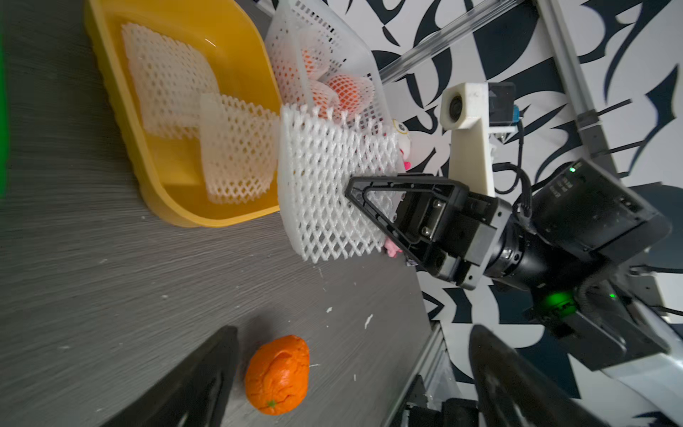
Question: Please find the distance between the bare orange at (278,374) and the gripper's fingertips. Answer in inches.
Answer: Approximately 7.1 inches.

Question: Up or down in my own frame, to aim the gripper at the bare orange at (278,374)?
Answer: Down.

